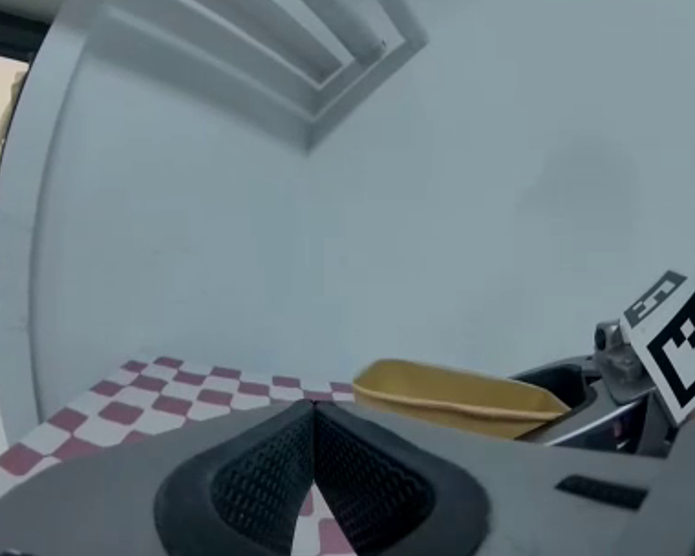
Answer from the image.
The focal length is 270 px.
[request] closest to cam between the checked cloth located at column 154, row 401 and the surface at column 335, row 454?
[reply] The surface at column 335, row 454, I think.
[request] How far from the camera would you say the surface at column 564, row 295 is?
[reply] Close to 651 mm.
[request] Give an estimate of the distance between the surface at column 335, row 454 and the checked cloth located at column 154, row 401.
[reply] Straight line: 619 mm.
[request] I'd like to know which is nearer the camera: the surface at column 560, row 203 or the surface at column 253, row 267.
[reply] It looks like the surface at column 560, row 203 is nearer.
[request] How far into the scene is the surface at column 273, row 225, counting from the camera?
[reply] Maybe 1068 mm.
